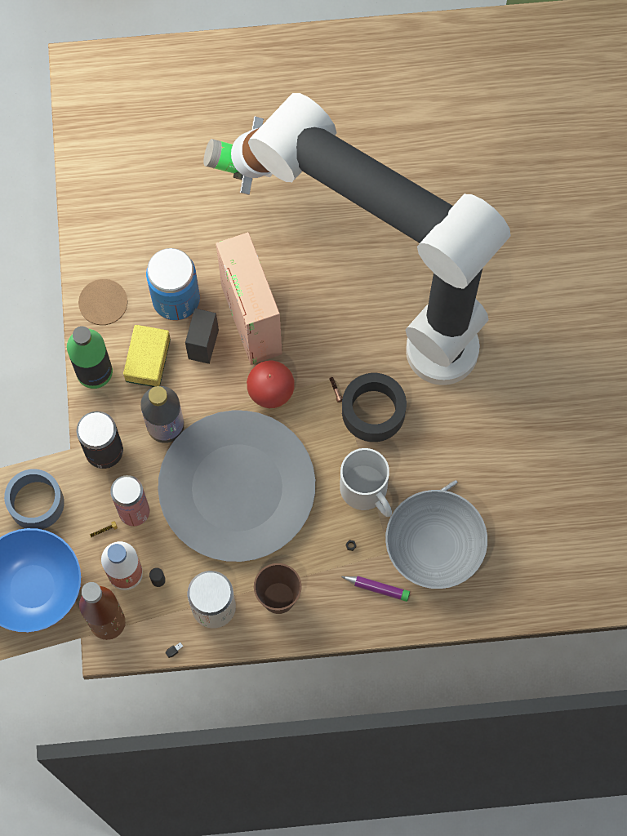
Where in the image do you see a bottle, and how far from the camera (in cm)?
(89, 357), 303.8 cm

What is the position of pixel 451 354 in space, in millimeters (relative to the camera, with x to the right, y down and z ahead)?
(228, -105, 3022)

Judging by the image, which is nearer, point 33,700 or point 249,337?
point 249,337

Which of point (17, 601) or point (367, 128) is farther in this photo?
point (367, 128)

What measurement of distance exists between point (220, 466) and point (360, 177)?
1.990 ft

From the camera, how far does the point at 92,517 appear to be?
3.09 metres

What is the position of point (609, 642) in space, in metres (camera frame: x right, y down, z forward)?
(0.612, 0.465, 3.767)

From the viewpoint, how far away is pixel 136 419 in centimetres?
314.8

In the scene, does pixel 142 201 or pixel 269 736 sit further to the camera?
pixel 142 201

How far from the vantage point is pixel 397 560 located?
304.1 cm

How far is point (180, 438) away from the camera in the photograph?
3.12m

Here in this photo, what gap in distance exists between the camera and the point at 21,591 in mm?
3049

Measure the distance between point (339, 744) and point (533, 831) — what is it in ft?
3.92

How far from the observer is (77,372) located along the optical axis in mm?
3112

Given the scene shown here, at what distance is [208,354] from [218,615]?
47.2 centimetres

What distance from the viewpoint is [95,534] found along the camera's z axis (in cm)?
307.5

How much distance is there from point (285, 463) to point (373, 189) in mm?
564

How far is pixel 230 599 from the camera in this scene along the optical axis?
293.8 cm
